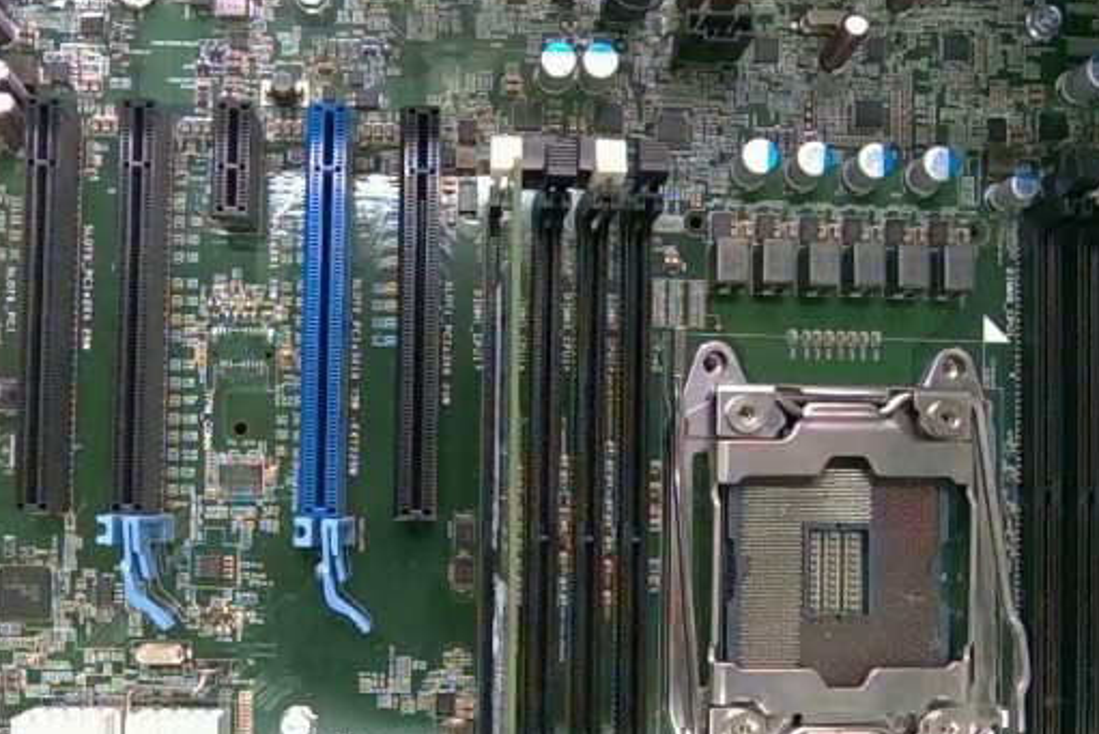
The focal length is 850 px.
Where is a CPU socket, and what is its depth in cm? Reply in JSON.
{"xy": [844, 556], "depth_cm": 19.2}
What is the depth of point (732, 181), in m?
0.20
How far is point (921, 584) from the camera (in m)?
0.19
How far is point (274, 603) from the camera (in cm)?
19.0
